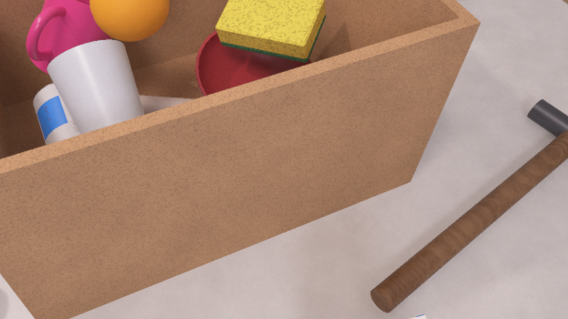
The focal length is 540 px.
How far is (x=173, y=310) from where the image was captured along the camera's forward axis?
499mm

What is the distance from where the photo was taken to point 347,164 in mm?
510

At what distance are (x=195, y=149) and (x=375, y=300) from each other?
239 mm

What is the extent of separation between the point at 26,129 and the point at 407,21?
436 millimetres

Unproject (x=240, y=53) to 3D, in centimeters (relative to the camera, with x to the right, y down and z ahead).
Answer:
(-5.1, -12.5, 63.0)

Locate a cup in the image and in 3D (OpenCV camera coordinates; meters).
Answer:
(96, 85), at (-0.159, -0.063, 0.448)

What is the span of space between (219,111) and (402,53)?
15.0 cm

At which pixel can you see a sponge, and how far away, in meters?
(271, 22), 0.561 meters

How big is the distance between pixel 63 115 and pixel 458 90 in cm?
47.8

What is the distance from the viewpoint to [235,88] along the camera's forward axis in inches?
14.64

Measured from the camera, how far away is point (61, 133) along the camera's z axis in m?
0.493

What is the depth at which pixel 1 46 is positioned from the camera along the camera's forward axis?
0.568 metres

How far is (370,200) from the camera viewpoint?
23.21 inches

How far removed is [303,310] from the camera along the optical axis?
51.0cm

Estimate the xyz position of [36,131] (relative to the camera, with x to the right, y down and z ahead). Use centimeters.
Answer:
(-28.7, -3.2, 61.0)

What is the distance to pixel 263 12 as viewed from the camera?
56.9cm

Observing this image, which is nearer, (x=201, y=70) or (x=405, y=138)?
(x=405, y=138)
